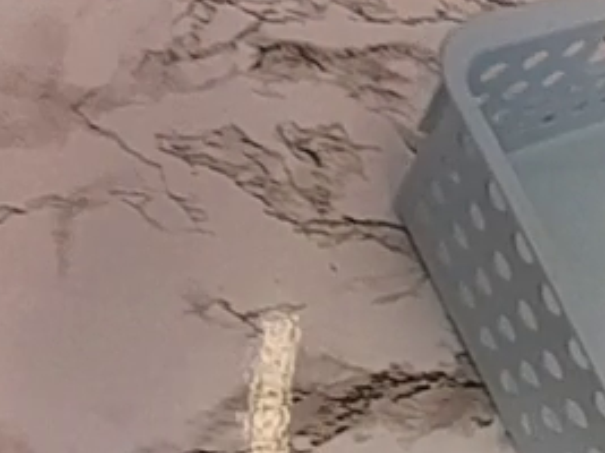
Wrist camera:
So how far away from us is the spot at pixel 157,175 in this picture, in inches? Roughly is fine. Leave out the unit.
10
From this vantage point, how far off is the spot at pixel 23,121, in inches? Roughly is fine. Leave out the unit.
10
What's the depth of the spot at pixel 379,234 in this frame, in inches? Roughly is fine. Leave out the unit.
10
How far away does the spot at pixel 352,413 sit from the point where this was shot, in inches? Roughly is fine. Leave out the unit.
9
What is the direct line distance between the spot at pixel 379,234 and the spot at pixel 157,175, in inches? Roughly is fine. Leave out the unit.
3
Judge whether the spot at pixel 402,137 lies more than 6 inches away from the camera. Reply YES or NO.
YES
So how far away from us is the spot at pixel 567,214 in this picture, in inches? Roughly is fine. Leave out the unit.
11
